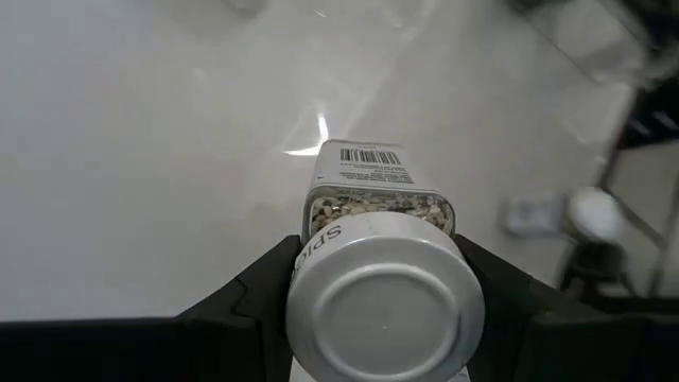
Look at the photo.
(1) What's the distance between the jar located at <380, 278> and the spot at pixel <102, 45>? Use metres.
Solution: 0.344
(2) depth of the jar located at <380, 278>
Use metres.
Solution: 0.072
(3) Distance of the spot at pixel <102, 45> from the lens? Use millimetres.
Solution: 295
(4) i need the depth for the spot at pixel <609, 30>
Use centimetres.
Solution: 53.3
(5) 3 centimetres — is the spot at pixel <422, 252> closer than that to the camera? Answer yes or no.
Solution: no
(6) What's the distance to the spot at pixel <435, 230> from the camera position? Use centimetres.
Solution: 8.2
